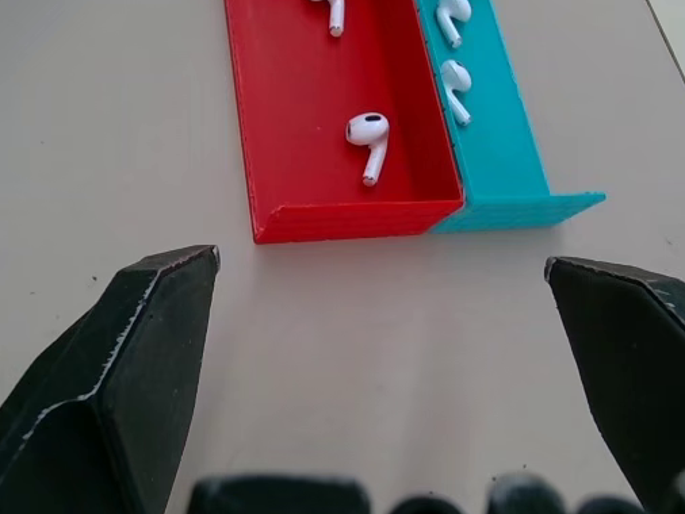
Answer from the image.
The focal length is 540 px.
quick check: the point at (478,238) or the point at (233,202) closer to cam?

Looks like the point at (233,202).

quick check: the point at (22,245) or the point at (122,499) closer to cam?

Looks like the point at (122,499).

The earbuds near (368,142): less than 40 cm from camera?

yes

